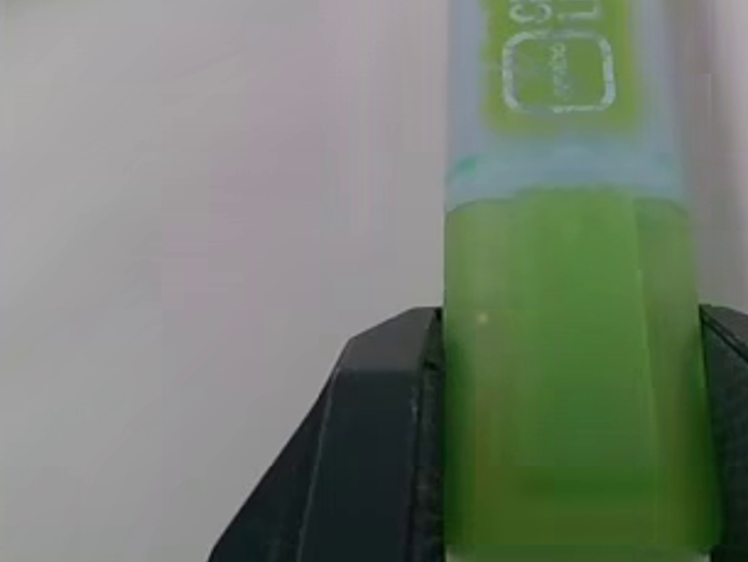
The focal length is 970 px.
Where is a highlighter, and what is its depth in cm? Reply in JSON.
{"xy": [567, 150], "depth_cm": 9.6}
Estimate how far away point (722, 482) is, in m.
0.082
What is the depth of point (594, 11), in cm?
10.6
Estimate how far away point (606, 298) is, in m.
0.088
